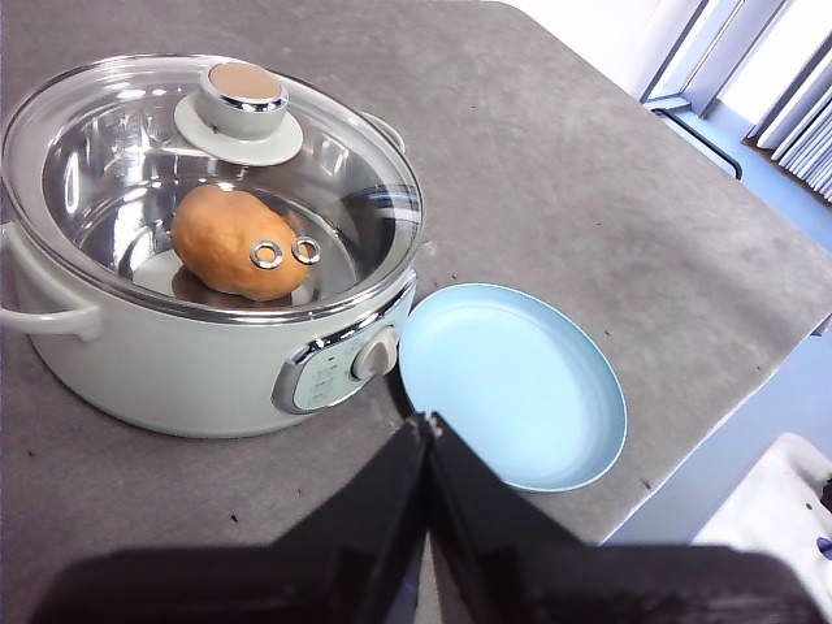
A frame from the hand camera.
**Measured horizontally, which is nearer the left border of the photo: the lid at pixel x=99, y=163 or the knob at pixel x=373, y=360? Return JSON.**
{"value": "the lid"}

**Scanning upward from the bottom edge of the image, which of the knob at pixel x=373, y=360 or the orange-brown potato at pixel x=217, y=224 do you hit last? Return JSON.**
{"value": "the orange-brown potato"}

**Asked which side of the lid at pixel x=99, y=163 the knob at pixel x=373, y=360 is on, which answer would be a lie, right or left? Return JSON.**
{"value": "left"}

